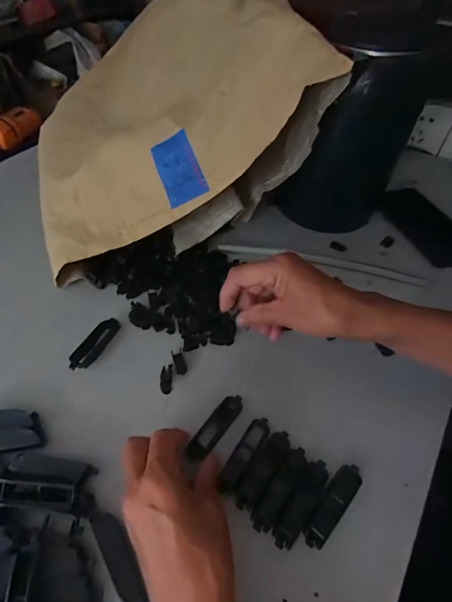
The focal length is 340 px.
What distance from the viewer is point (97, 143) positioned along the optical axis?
0.47m

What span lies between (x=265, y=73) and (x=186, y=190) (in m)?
0.15

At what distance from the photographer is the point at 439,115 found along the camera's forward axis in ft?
2.20

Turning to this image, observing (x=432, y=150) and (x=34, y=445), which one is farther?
(x=432, y=150)

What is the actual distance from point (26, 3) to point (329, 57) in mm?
2010

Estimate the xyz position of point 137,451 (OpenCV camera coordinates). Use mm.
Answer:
(-70, 116, 266)

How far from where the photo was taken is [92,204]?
1.415 feet

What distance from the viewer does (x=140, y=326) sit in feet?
1.31

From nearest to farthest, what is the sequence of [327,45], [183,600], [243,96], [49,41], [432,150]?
1. [183,600]
2. [327,45]
3. [243,96]
4. [432,150]
5. [49,41]

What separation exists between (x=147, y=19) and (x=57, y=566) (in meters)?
0.87

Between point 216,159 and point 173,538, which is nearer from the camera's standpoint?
point 173,538

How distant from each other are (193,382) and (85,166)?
0.34 m

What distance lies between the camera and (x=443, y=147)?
699 mm

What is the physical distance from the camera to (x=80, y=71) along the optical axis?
68.12 inches

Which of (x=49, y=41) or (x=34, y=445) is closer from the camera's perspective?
(x=34, y=445)

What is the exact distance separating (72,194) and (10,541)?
38.4 cm

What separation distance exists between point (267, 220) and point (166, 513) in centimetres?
40.7

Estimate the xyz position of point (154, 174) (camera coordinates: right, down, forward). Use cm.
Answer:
(-9.3, -16.4, 42.3)

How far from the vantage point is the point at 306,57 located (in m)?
0.35

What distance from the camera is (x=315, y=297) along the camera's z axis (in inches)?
11.53

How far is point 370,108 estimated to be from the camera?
1.517ft

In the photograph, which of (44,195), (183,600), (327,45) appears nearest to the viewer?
(183,600)

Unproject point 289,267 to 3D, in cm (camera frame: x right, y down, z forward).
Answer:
(5.2, -3.0, 30.2)
